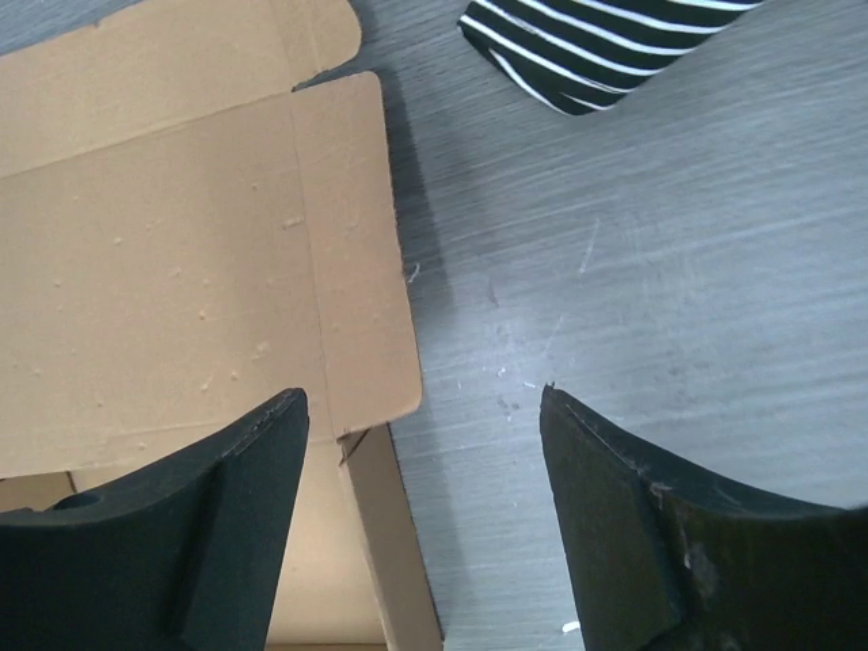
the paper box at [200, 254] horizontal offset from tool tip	4.7 in to the left
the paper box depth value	11.2 in
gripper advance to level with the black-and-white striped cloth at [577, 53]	6.0 in
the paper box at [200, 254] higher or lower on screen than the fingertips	higher
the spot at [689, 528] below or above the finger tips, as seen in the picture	below
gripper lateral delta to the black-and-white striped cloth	2.6 in to the right
